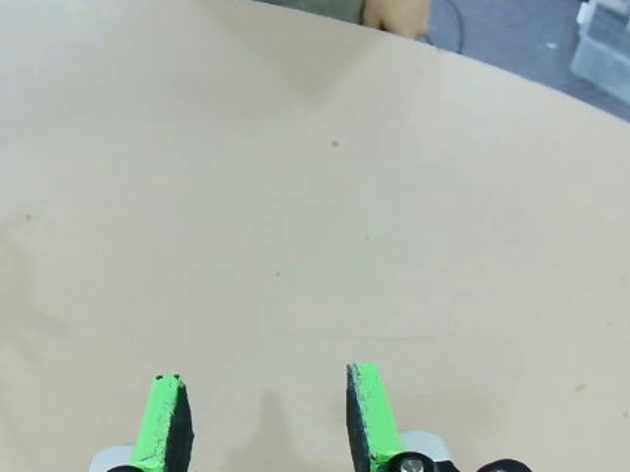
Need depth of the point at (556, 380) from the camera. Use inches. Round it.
10
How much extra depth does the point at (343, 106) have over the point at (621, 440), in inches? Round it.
3
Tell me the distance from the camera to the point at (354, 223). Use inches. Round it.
12
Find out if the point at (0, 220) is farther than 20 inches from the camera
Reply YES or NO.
NO
